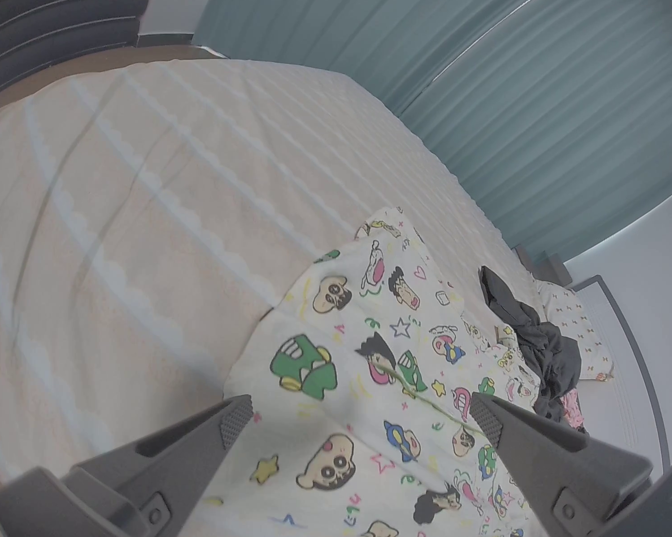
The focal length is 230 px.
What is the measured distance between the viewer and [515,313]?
464mm

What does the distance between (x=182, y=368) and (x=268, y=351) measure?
5.8 cm

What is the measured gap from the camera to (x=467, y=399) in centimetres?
25.5

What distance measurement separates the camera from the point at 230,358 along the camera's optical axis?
5.81 inches

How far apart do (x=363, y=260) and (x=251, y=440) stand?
7.46 inches

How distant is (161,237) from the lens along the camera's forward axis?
16.2 cm

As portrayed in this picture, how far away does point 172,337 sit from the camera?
13.3 centimetres

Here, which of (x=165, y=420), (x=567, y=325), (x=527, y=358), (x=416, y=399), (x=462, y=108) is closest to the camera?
(x=165, y=420)

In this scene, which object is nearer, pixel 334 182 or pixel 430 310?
pixel 430 310

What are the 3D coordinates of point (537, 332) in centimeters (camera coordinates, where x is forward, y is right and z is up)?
(44.4, 50.3, -15.5)

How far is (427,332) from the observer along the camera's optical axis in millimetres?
276

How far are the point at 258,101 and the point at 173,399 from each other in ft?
1.487

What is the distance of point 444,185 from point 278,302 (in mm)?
851

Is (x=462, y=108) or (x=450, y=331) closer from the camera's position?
(x=450, y=331)

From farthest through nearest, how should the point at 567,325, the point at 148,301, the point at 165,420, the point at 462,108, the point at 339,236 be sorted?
the point at 462,108 → the point at 567,325 → the point at 339,236 → the point at 148,301 → the point at 165,420

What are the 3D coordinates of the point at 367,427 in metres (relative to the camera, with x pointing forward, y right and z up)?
(0.157, 0.023, -0.124)

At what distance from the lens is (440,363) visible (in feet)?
0.852

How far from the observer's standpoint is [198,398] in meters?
0.122

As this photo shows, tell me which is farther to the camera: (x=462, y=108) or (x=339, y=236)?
(x=462, y=108)

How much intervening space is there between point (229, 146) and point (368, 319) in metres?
0.263

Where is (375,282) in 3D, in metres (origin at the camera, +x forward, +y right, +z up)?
(0.262, 0.044, -0.016)

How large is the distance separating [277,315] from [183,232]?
0.104 meters

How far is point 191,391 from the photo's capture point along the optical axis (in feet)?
0.401
